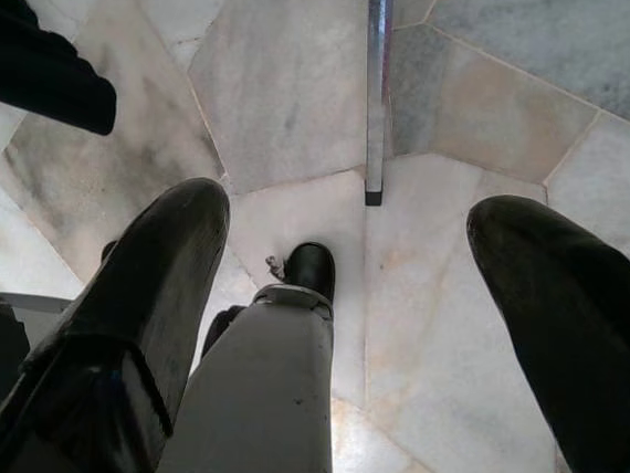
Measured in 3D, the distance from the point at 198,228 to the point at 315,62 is 57.8 centimetres.
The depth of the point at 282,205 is 63.9 centimetres.
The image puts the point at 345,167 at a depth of 62.1 centimetres.
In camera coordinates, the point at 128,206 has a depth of 67.0 centimetres.
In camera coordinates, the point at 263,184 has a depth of 63.9 centimetres.
